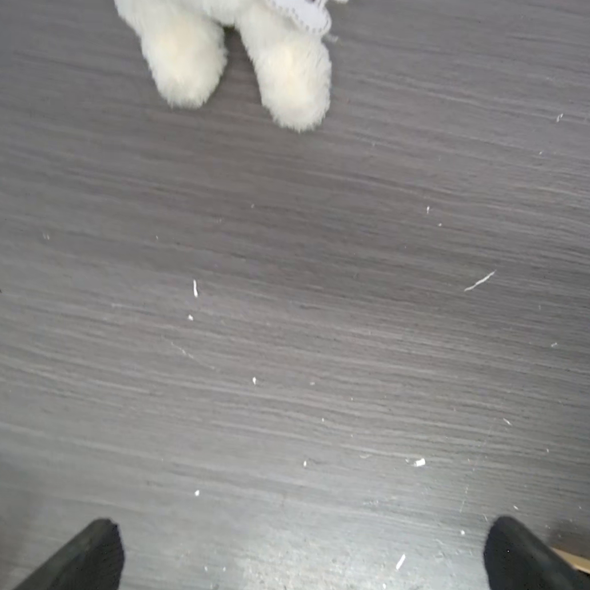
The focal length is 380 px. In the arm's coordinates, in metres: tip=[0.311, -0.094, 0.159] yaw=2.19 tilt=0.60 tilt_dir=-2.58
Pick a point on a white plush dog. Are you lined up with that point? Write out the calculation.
White plush dog: at (280, 24)
Spot straight below the gripper: (286, 444)
Gap right in the image ≈ -0.005 m
Gap up in the image ≈ 0.216 m
Image right, in the arm's axes = (cos(yaw), sin(yaw)) = (cos(2.19), sin(2.19)) = (-0.580, 0.814)
Image up, in the arm's axes = (-sin(yaw), cos(yaw)) = (-0.814, -0.580)
Move = gap right × image right + gap up × image up = -0.005 × (-0.580, 0.814) + 0.216 × (-0.814, -0.580) = (-0.173, -0.129) m
Goal = tip + move = (0.311, -0.094) + (-0.173, -0.129) = (0.138, -0.223) m
Distance to move = √((-0.173)² + (-0.129)²) = 0.216 m
Lined up (within 0.02 m)? 0.216 ≥ 0.02, so no
